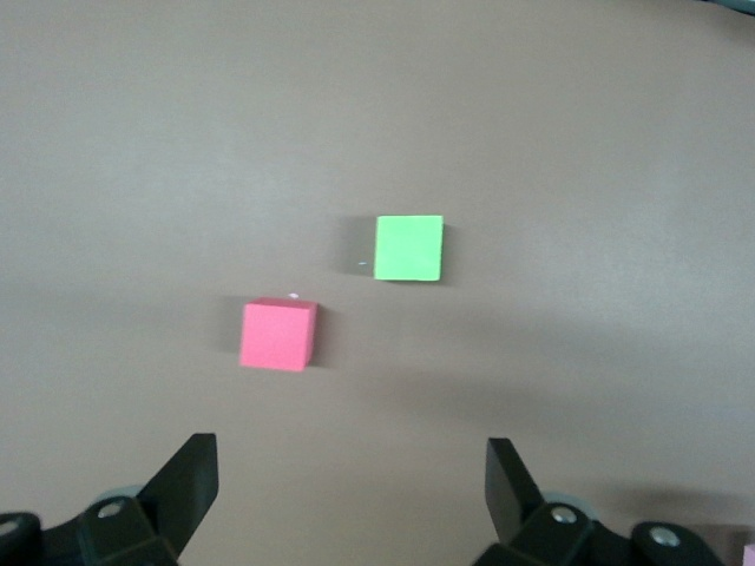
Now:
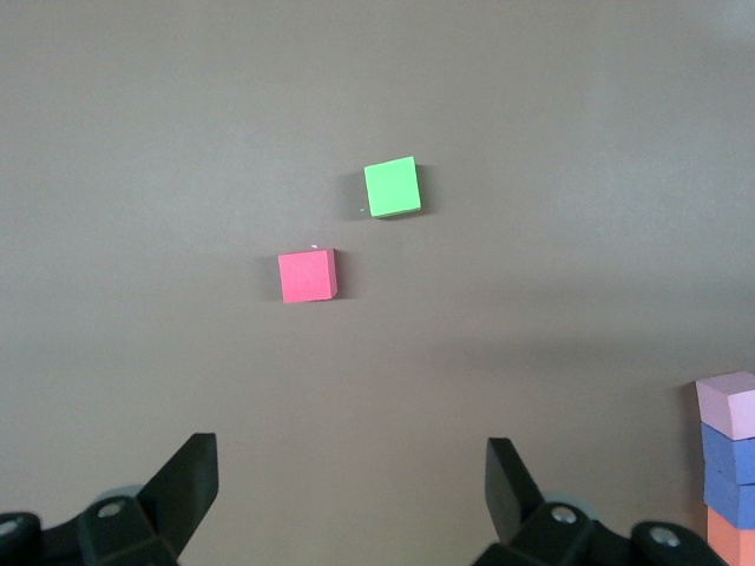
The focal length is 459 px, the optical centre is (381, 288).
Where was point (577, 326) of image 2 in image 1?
[591, 452]
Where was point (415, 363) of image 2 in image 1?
[390, 462]
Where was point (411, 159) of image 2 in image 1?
[439, 219]
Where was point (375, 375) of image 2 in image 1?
[337, 468]
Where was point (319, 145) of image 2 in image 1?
[325, 173]
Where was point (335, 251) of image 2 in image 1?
[319, 308]
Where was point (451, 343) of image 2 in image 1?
[438, 446]
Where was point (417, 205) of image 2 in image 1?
[435, 277]
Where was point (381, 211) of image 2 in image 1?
[389, 276]
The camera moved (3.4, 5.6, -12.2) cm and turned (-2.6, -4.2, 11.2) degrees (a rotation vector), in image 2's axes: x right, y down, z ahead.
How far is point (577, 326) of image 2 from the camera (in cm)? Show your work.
Same point in image 1: (591, 452)
Lens distortion: small
With the camera's turn undone = (591, 452) rotated by (2.6, 4.2, -11.2) degrees = (657, 387)
Parallax in x = 657 - 577 = 80 px
Pixels from centre = 657 - 381 = 276 px
Depth = (focal length × move right - pixels from centre × move ahead) / parallax = (459 × 3.4 - 276 × (-12.2)) / 80 = (1560.6 - (-3367.2)) / 80 = 4927.8 / 80 = 61.6 cm
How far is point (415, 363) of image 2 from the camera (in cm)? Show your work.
Same point in image 1: (390, 462)
Lens distortion: small
With the camera's turn undone = (390, 462) rotated by (2.6, 4.2, -11.2) degrees = (455, 432)
Parallax in y = 432 - 363 = 69 px
Pixels from centre = 432 - 288 = 144 px
Depth = (focal length × move down - pixels from centre × move ahead) / parallax = (459 × 5.6 - 144 × (-12.2)) / 69 = (2570.4 - (-1756.8)) / 69 = 4327.2 / 69 = 62.7 cm
